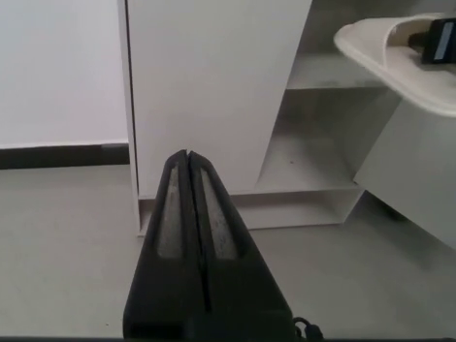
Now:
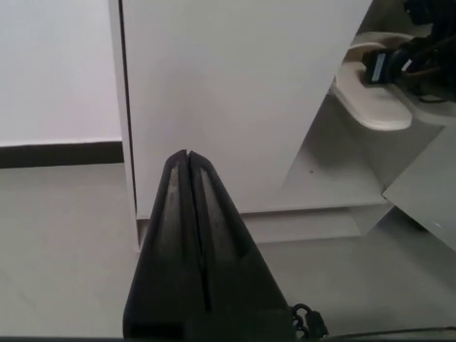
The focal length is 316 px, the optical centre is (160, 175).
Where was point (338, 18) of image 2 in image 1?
[286, 21]
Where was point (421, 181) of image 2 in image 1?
[380, 163]
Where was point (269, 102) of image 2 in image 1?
[242, 88]
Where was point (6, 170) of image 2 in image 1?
[23, 169]
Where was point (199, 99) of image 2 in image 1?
[187, 85]
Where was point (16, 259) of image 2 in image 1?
[31, 242]
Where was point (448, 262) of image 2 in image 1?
[420, 244]
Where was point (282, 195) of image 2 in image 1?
[265, 180]
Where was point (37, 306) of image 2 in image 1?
[50, 281]
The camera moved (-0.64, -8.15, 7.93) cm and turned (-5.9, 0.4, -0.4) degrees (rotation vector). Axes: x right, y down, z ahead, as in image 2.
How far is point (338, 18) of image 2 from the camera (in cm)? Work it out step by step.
In image 1: (286, 21)
Lens distortion: small
With the camera's turn undone = (286, 21) rotated by (5.9, -0.4, 0.4) degrees = (292, -20)
Parallax in x = 292 - 338 = -46 px
Pixels from centre = 292 - 160 = 132 px
Depth = (focal length * move right - pixels from centre * move ahead) / parallax = (316 * (-0.64) - 132 * 7.93) / (-46) = (-202.24 - 1046.76) / (-46) = -1249 / (-46) = 27.2 cm
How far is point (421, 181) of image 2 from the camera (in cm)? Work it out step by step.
In image 1: (380, 163)
Lens distortion: too large to triangulate
Depth: about 45.0 cm
